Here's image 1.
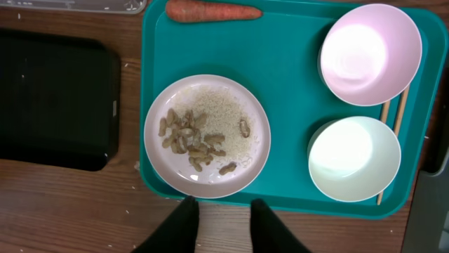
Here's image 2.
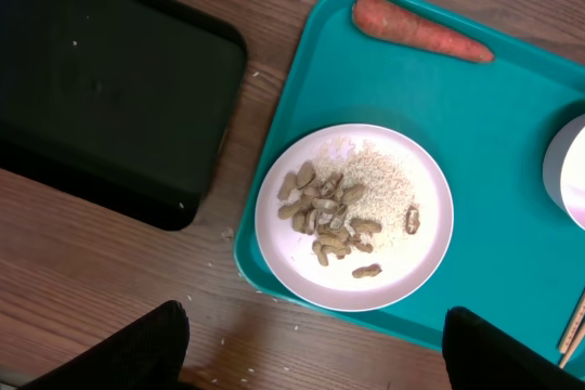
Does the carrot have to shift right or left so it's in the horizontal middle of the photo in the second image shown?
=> Left
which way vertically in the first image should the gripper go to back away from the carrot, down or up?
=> Down
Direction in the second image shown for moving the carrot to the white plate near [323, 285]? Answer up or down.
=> Down
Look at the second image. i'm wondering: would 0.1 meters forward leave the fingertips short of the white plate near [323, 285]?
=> Yes
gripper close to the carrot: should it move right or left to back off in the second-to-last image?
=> Right
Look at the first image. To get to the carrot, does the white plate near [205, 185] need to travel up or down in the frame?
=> Up
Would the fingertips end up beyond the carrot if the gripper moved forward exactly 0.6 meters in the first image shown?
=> Yes
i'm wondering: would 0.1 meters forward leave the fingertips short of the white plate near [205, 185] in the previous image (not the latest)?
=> Yes
